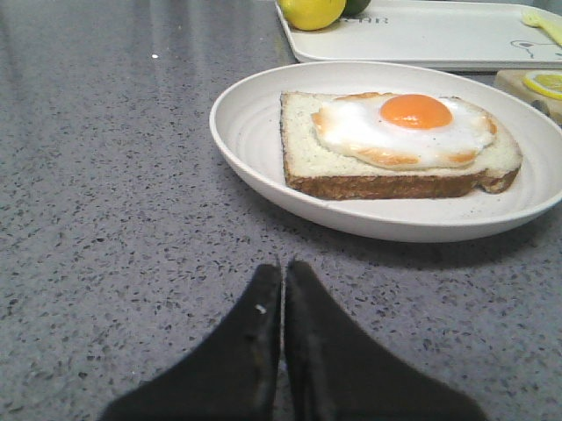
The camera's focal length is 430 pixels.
Weighing the spot at 222,296 against the fried egg seen at 406,131 for camera distance, the nearer is the spot at 222,296.
In the real scene, the spot at 206,217 and the fried egg seen at 406,131 are separated by 11.7 centimeters, point to point.
The bowl seen at 255,145 is at a depth of 27.0 centimeters.
As far as I can tell, the spot at 226,340 is 7.8 centimeters from the camera.
The spot at 440,207 and the bowl seen at 255,145 sit about 11.5 centimeters from each other.
